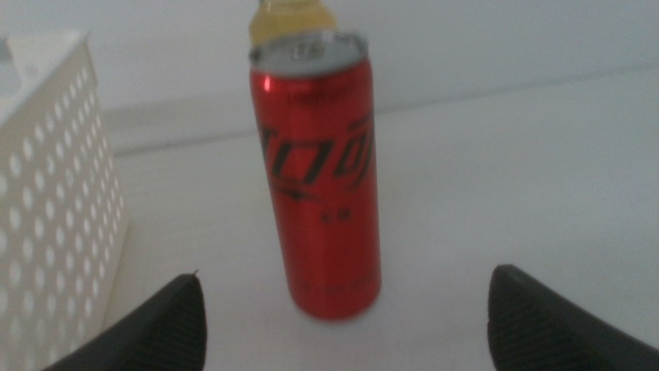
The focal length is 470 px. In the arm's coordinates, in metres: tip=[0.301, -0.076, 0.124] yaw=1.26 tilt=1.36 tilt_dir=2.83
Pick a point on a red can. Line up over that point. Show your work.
Red can: pixel (312, 78)
Going straight down, the gripper lands: below the image
Offset right in the image ≈ -0.009 m
Offset up in the image ≈ 0.096 m
Image right, in the arm's axes = (cos(yaw), sin(yaw)) = (cos(1.26), sin(1.26)) = (0.306, 0.952)
Image up, in the arm's axes = (-sin(yaw), cos(yaw)) = (-0.952, 0.306)
Move = offset right · image right + offset up · image up = -0.009 · (0.306, 0.952) + 0.096 · (-0.952, 0.306) = (-0.094, 0.021) m
Target = tip + move = (0.301, -0.076) + (-0.094, 0.021) = (0.207, -0.055) m
Distance to move = √((-0.094)² + 0.021²) = 0.096 m
Lined up before moving (within 0.02 m)? 0.096 ≥ 0.02, so no
